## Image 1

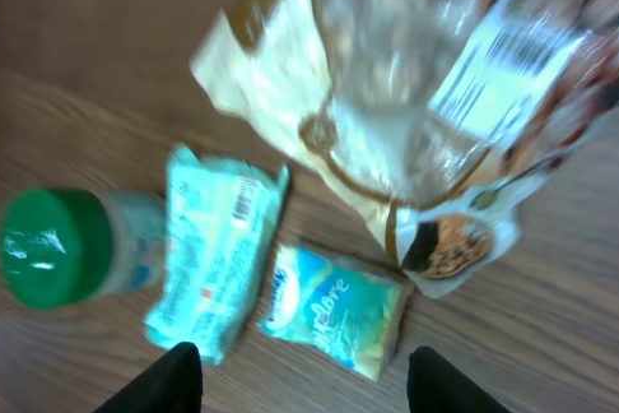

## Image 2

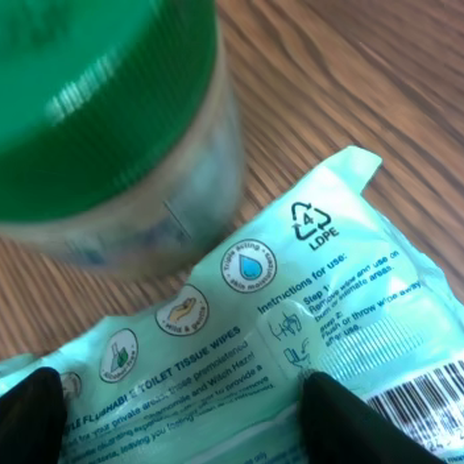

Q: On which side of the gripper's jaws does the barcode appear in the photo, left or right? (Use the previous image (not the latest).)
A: Right.
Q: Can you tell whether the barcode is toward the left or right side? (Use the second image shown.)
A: Right.
